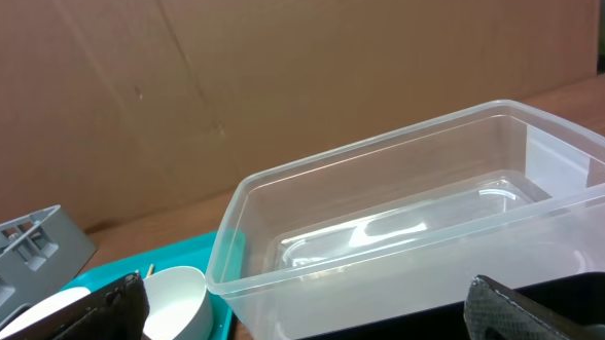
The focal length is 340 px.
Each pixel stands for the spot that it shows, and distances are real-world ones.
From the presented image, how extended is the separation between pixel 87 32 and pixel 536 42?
2.389 ft

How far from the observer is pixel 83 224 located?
0.693 metres

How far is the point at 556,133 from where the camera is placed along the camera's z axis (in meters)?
0.291

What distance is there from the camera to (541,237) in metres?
0.224

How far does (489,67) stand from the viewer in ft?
1.842

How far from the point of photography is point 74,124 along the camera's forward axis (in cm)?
59.6

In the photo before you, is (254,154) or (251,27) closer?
(251,27)

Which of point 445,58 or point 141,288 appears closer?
point 141,288

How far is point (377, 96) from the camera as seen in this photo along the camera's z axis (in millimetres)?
579

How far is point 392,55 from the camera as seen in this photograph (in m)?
0.551

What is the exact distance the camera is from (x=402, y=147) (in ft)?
1.239

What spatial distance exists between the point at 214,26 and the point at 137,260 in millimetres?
382

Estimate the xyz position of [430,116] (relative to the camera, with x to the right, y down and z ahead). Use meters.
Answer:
(0.231, -0.096, 0.599)

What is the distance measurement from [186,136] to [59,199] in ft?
1.015

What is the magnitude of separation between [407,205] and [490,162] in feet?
0.343

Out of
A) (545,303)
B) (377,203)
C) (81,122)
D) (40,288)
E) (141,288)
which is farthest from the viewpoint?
(81,122)

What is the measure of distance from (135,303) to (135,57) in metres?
0.556

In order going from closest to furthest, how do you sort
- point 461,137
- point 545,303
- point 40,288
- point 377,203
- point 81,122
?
1. point 545,303
2. point 461,137
3. point 377,203
4. point 40,288
5. point 81,122

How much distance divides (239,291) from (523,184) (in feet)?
1.043

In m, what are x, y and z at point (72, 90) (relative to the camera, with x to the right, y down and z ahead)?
(-0.393, -0.135, 0.568)

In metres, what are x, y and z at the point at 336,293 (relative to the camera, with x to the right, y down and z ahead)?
(0.026, 0.093, 0.250)

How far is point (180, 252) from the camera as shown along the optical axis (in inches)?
19.55
